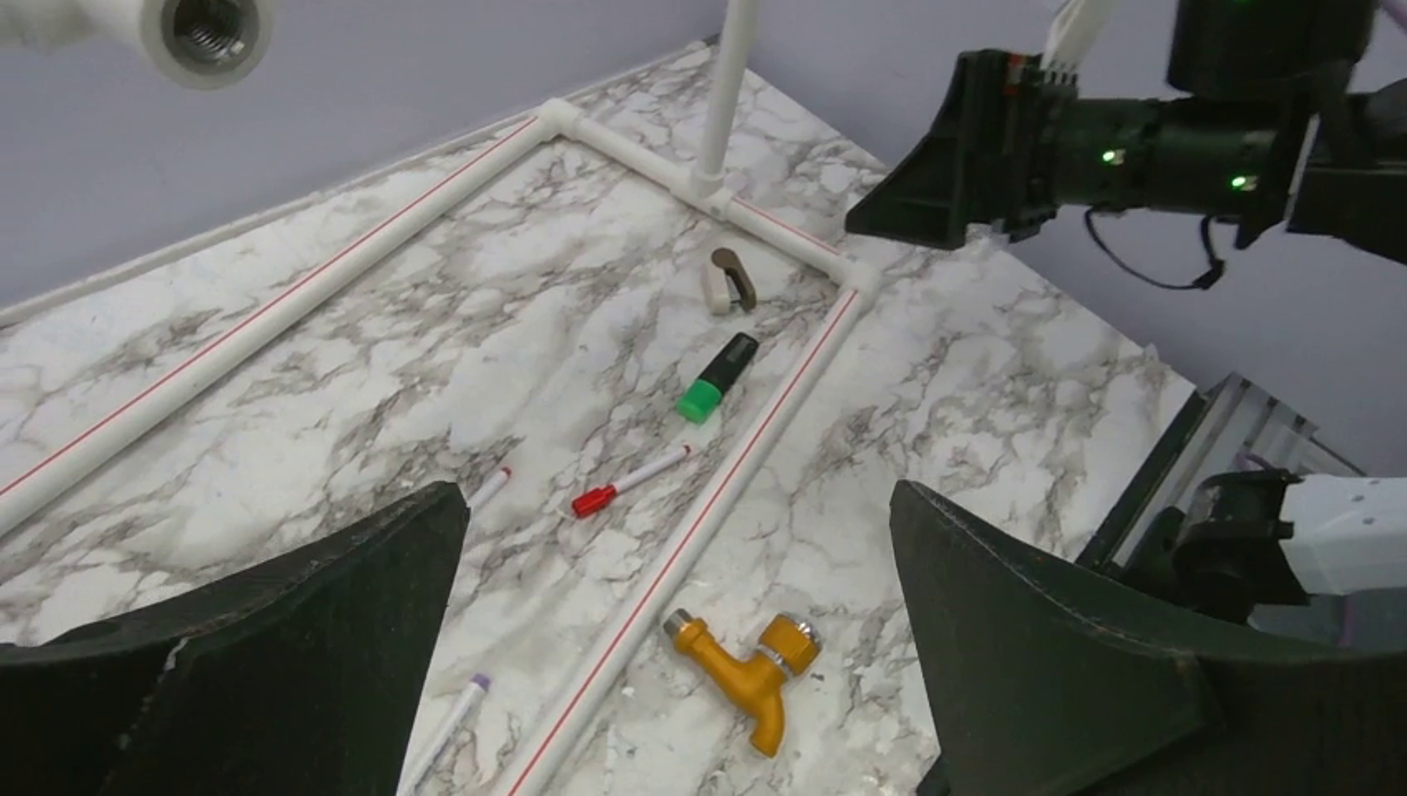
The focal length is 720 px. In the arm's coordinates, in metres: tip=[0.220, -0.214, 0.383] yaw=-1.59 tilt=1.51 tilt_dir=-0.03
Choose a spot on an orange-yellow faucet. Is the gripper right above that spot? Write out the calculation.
Orange-yellow faucet: pixel (749, 679)
Spot straight below the gripper: (603, 790)
Gap right in the image ≈ 0.089 m
Gap up in the image ≈ 0.064 m
Image right, in the arm's axes = (cos(yaw), sin(yaw)) = (cos(-1.59), sin(-1.59)) = (-0.019, -1.000)
Image up, in the arm's axes = (-sin(yaw), cos(yaw)) = (1.000, -0.019)
Move = gap right × image right + gap up × image up = 0.089 × (-0.019, -1.000) + 0.064 × (1.000, -0.019) = (0.062, -0.090) m
Goal = tip + move = (0.220, -0.214) + (0.062, -0.090) = (0.282, -0.304) m
Length of the move = √(0.062² + (-0.090)²) = 0.109 m
Lined up (within 0.02 m)? 0.109 ≥ 0.02, so no
